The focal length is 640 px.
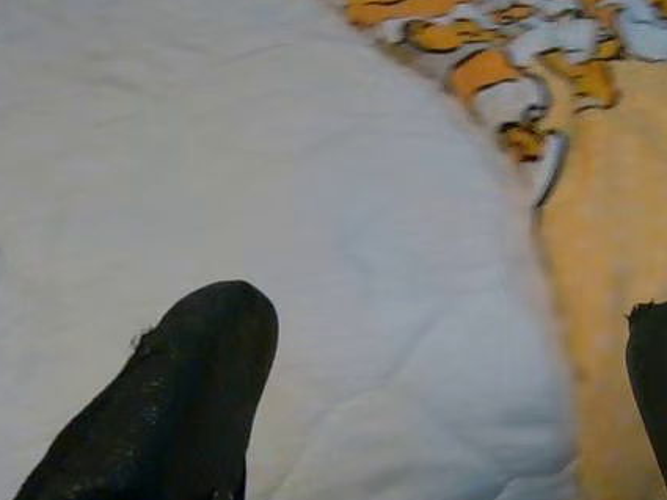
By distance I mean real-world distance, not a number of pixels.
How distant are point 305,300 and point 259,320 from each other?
0.333 meters

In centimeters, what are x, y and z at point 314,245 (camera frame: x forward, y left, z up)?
(47.4, 1.3, 0.2)

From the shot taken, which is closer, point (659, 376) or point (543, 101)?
point (659, 376)

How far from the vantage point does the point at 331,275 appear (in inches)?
17.50

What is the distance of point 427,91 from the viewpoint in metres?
0.652

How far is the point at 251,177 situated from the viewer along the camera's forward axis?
22.01 inches

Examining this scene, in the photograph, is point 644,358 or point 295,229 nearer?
point 644,358

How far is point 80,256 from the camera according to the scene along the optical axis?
500 millimetres

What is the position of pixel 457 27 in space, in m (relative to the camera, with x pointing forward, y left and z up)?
(0.700, -0.136, 0.242)

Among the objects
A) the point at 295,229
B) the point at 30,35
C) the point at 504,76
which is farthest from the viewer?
the point at 30,35

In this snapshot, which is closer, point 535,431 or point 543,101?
point 535,431

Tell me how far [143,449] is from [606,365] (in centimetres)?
34.4

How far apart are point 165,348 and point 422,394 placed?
0.307 m

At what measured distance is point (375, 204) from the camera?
19.84 inches

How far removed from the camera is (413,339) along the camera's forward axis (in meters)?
0.394

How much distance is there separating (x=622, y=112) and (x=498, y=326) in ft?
0.819

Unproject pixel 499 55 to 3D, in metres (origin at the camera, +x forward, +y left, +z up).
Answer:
(0.601, -0.157, 0.183)

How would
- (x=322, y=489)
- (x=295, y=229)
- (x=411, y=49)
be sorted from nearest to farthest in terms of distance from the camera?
(x=322, y=489)
(x=295, y=229)
(x=411, y=49)

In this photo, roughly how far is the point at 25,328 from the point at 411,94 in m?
0.408

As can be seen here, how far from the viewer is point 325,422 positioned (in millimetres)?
364

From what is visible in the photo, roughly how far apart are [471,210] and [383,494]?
0.747 ft

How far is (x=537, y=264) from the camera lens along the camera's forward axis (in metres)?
0.431

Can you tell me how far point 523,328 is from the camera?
391mm
